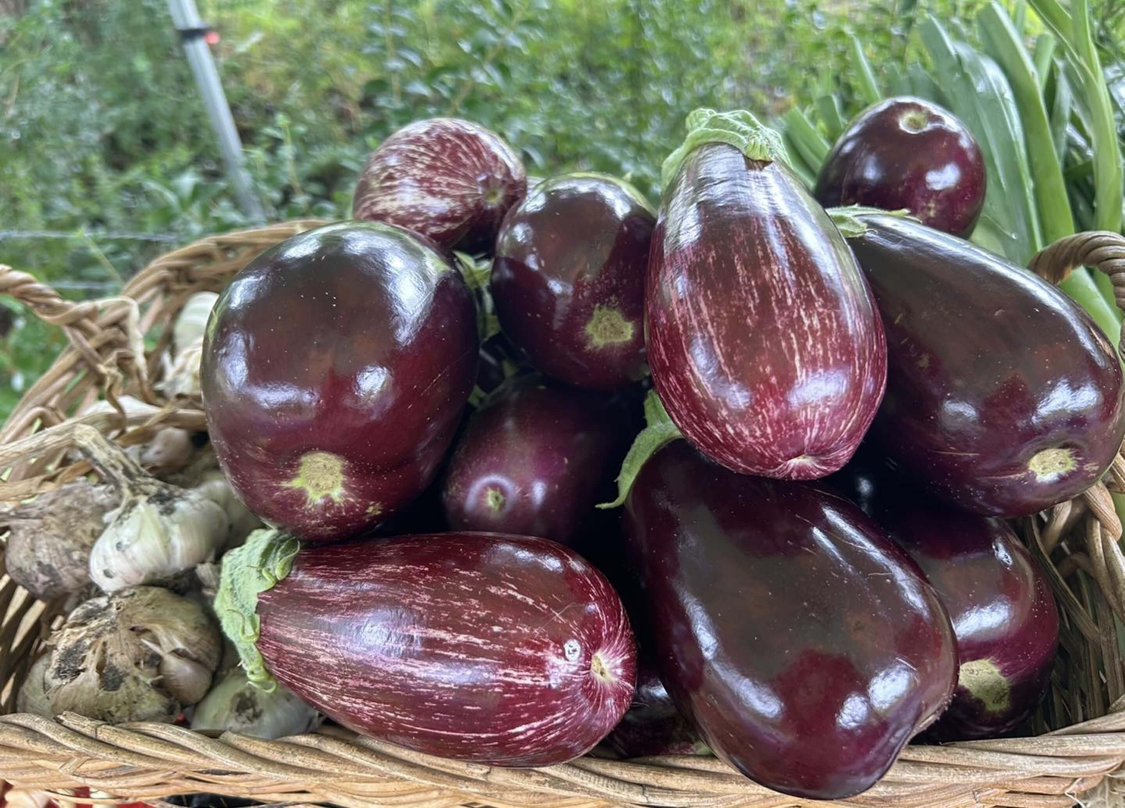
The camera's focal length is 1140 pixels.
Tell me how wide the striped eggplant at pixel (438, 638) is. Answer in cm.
7.5 cm
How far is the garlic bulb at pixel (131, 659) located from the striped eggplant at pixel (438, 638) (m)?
0.165 m
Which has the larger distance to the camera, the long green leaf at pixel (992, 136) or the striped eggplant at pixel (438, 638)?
the long green leaf
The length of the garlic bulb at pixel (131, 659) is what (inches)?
3.4 in
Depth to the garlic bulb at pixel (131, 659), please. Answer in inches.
18.4 in
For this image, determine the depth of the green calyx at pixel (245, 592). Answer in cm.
42.1 cm
